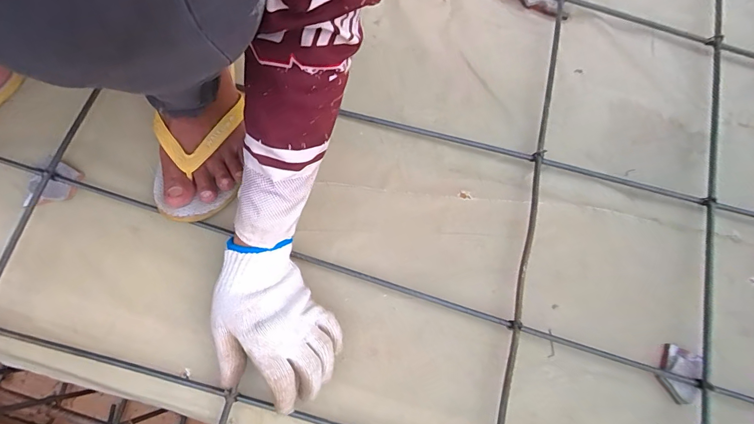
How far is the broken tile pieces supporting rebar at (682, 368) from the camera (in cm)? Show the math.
Edge pixels: (678, 346), (678, 404)
Physical size ≈ 6.2 cm
Size in pixels = 404 - 346 = 58 px
Focal length ≈ 390 px
Distance from the camera = focal length · physical size / size in pixels = 390 · 6.2 / 58 = 41.7 cm
